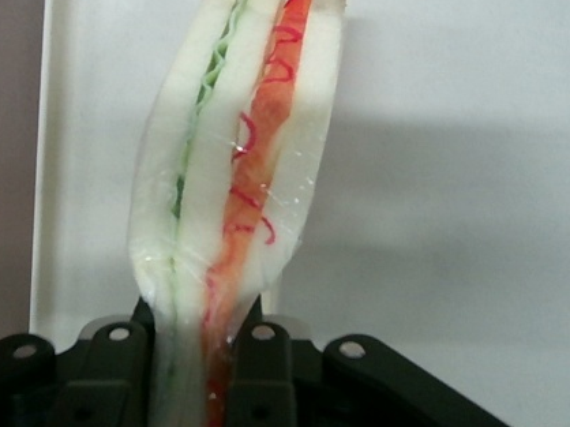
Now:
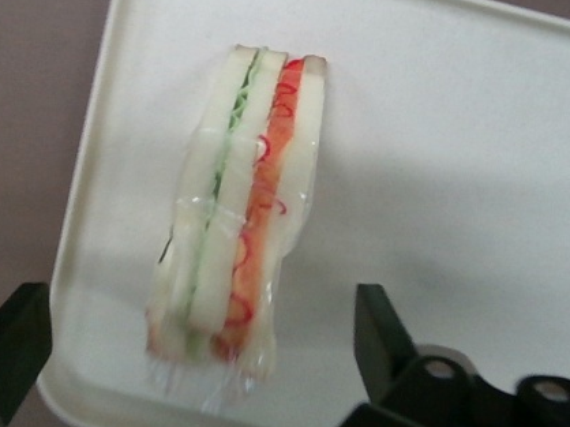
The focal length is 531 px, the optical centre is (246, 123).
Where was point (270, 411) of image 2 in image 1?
hidden
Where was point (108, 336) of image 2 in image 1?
hidden
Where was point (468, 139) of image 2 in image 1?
[497, 49]
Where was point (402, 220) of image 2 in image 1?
[430, 156]
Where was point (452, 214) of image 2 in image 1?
[487, 141]
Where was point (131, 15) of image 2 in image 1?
out of view
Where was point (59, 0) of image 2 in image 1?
out of view
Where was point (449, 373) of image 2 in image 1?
on the gripper
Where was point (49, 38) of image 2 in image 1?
out of view
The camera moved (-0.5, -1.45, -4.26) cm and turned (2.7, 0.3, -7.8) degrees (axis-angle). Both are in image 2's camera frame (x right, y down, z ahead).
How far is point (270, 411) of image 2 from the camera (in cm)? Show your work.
Same point in image 1: hidden, so can't triangulate
Depth by eye ≈ 28.7 cm
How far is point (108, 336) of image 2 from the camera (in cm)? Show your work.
Same point in image 1: hidden, so can't triangulate
Depth by eye ≈ 28.5 cm
